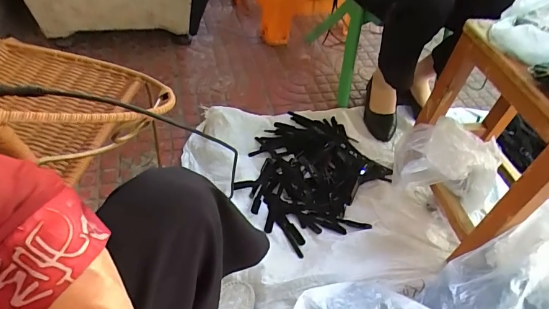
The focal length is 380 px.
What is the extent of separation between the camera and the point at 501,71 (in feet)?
2.015

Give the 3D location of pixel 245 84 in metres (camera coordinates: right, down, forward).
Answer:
(-0.080, -0.190, 1.029)

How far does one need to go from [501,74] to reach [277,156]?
0.496m

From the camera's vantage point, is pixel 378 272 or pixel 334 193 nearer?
pixel 378 272

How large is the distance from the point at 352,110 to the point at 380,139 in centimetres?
11.3

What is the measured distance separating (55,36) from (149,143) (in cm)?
41.7

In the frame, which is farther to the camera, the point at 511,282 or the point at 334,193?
the point at 334,193

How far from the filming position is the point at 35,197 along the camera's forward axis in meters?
0.262

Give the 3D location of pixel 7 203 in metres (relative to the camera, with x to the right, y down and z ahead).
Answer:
(-0.178, 0.032, 0.251)

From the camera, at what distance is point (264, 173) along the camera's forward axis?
86.9 cm

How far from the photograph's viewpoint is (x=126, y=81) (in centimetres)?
65.6

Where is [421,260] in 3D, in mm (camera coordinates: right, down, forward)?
(298, 216, 766)

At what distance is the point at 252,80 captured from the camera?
1.017 meters

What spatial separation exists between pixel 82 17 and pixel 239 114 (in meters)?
0.509

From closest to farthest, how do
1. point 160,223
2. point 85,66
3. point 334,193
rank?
point 160,223, point 85,66, point 334,193

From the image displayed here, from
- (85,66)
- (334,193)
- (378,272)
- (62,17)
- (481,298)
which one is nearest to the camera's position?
(481,298)

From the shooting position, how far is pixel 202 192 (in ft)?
1.086

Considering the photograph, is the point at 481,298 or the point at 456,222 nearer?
the point at 481,298

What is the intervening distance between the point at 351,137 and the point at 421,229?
0.943ft

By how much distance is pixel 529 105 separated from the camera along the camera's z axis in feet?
1.851

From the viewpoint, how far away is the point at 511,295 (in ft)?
1.794

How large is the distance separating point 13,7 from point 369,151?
1010 mm

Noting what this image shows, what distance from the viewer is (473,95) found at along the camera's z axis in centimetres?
115.9
